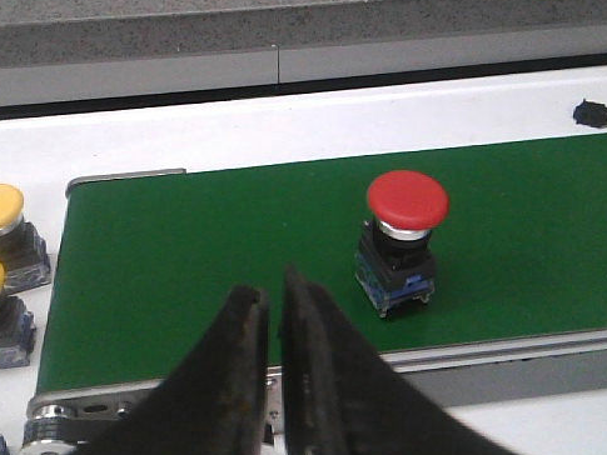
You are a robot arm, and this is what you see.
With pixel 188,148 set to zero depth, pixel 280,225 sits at -5.8 inches.
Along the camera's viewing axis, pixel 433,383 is 13.9 inches out.
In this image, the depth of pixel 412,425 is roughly 2.9 inches.
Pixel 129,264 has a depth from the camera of 14.3 inches.
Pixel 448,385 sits 14.1 inches from the camera.
